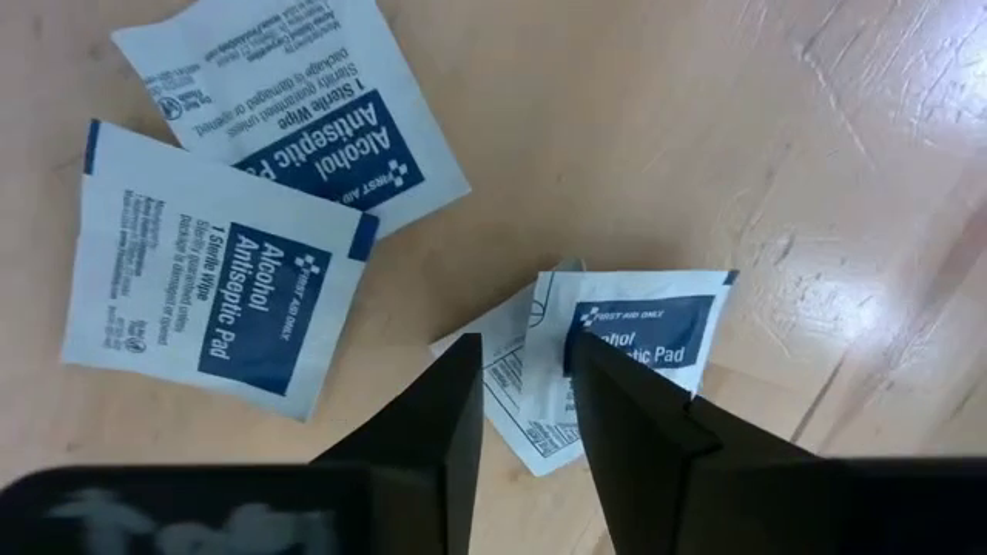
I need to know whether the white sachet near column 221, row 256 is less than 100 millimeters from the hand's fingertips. Yep
